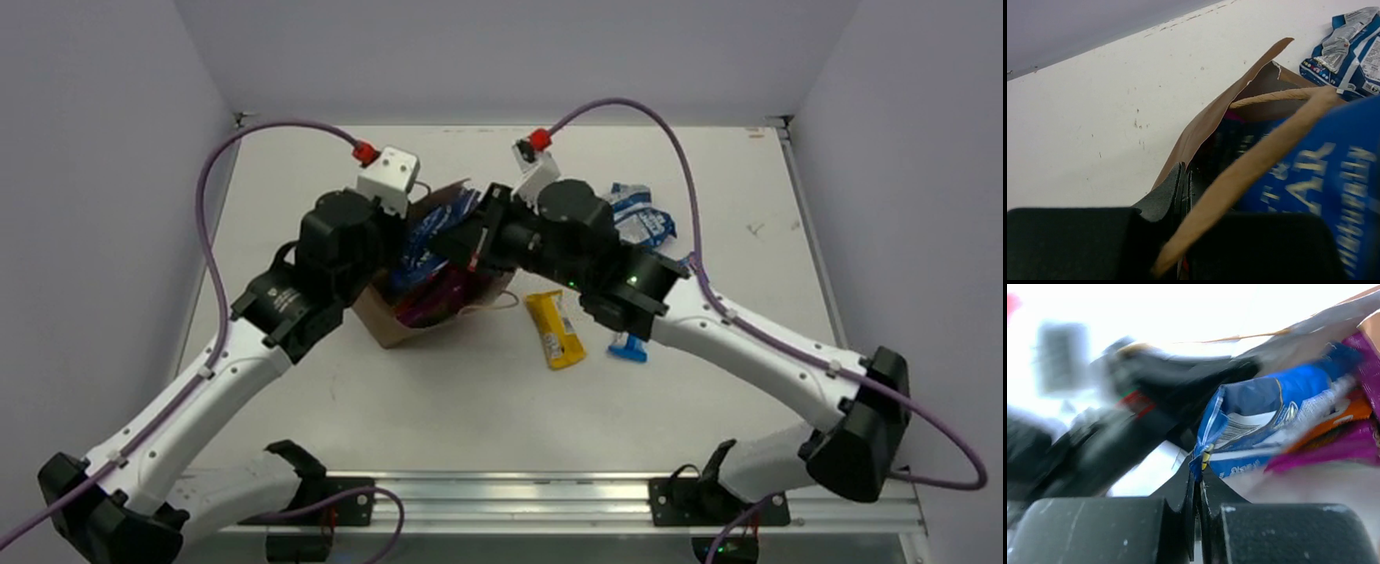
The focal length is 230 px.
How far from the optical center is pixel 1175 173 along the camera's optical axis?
0.12 metres

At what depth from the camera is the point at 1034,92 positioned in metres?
0.53

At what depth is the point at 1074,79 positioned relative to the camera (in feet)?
1.72

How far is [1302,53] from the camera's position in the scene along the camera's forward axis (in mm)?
465

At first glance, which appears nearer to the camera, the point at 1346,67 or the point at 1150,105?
the point at 1346,67

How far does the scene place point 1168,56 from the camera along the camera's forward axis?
508 millimetres

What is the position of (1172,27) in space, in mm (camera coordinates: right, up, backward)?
(-59, 271, -534)

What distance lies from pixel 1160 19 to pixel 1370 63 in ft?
1.48

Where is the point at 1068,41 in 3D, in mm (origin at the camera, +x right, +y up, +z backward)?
(-315, 245, -550)

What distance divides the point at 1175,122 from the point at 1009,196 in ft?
1.21

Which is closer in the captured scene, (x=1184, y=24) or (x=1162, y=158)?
(x=1162, y=158)

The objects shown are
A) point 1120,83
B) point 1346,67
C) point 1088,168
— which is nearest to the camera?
point 1346,67

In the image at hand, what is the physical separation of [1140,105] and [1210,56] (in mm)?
184

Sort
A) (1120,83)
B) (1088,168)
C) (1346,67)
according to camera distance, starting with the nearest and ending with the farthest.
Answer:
(1346,67) < (1088,168) < (1120,83)

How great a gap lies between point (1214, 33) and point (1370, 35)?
0.969 feet

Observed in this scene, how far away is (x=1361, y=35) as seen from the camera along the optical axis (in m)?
0.39

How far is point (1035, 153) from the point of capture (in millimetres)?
475

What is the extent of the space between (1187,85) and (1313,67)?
0.24m

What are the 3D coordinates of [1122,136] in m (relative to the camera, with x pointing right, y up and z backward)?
(-0.153, 0.011, -0.461)

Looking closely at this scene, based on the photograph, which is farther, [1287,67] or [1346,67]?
[1287,67]

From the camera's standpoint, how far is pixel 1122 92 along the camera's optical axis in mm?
494

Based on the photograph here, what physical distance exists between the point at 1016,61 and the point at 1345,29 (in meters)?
0.72

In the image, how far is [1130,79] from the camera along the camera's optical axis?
0.50 m
